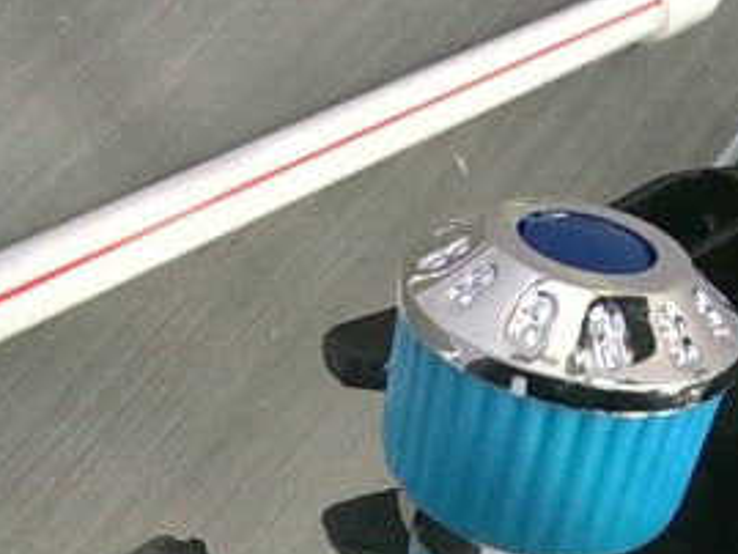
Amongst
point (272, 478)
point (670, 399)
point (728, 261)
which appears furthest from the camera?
point (272, 478)

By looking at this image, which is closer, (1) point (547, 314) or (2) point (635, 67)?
(1) point (547, 314)

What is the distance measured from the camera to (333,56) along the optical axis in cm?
43.2

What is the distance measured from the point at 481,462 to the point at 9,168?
11.58 inches

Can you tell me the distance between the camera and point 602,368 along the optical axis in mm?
103

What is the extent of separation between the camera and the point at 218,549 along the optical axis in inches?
15.58

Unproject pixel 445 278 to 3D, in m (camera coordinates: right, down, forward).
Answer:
(0.008, 0.000, 0.116)

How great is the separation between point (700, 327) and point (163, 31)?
32.0 cm

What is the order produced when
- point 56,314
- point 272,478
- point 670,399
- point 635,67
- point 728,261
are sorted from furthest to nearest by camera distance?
point 635,67, point 272,478, point 56,314, point 728,261, point 670,399

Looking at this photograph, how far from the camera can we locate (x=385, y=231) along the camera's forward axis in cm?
44.0

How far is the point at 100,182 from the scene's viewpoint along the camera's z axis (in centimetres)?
38.4

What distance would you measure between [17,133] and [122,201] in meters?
0.04

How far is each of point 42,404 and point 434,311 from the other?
284mm

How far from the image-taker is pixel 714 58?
54.0cm

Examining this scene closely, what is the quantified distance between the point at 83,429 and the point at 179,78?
12.7 cm

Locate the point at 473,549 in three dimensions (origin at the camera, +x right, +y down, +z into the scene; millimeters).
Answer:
(11, 30, 116)

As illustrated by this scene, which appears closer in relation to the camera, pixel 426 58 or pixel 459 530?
pixel 459 530

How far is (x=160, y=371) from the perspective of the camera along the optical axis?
0.39 m

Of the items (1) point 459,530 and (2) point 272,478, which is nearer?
(1) point 459,530

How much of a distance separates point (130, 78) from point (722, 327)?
31.2 centimetres

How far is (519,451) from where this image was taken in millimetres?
107

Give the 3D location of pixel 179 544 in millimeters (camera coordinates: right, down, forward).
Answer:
(-23, 33, 135)

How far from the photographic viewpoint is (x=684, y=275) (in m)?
0.11
